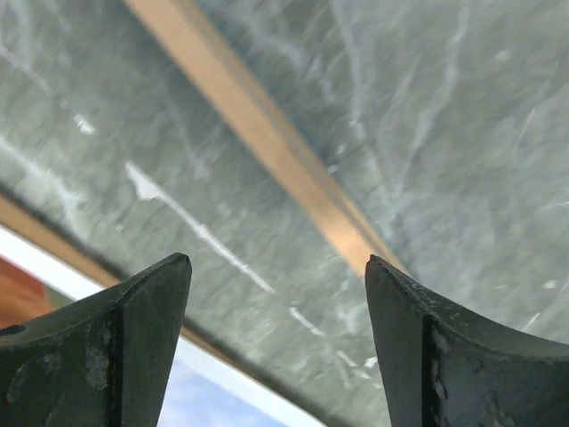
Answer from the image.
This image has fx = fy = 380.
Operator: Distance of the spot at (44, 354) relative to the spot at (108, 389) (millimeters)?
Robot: 27
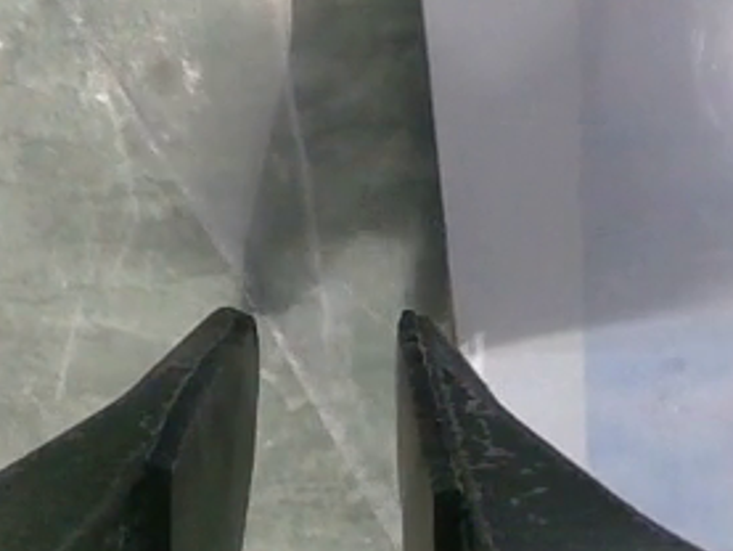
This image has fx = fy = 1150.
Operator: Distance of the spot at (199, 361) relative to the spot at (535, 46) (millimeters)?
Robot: 51
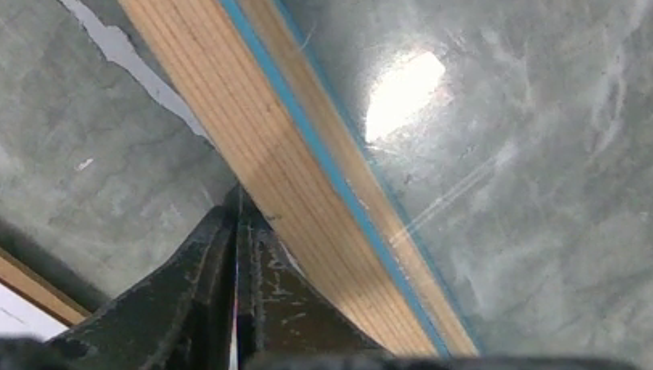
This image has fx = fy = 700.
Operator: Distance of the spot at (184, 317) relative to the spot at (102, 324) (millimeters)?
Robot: 10
